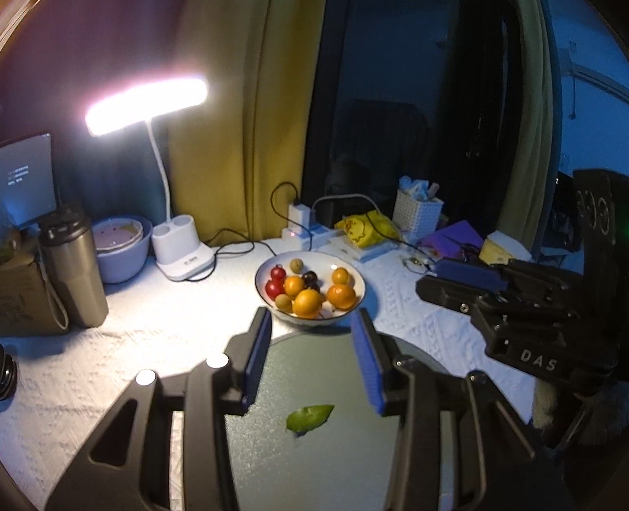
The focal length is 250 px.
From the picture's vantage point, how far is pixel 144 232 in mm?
370

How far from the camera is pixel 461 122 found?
87.0 centimetres

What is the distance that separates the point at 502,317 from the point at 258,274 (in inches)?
13.78

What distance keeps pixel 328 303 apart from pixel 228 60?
1.390ft

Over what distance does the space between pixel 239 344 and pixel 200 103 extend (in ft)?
1.295

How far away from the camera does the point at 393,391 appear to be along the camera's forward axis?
70 millimetres

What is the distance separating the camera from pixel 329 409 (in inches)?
9.23

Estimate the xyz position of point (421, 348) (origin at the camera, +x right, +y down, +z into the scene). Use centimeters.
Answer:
(15.8, 13.8, 32.3)

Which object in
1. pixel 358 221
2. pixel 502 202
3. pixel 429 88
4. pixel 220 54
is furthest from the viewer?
pixel 502 202

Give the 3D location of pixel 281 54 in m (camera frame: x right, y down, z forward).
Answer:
(-0.056, -0.348, 0.324)

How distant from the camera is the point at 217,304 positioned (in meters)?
0.360

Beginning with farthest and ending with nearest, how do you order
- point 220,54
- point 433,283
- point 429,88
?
point 429,88 → point 220,54 → point 433,283

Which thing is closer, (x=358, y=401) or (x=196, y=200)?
(x=358, y=401)

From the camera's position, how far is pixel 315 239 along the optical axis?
1.758 feet

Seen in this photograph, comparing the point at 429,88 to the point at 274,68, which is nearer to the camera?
the point at 274,68

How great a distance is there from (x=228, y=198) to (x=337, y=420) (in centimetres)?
41.8

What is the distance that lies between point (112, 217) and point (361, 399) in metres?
0.537

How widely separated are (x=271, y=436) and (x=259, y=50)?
0.548 m

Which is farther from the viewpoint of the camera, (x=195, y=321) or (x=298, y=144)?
(x=298, y=144)

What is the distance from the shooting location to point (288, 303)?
0.353m

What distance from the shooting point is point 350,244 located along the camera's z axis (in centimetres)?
53.3

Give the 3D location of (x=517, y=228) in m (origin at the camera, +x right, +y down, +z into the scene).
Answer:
(0.875, -0.114, 0.799)

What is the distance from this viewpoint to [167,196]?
1.198ft
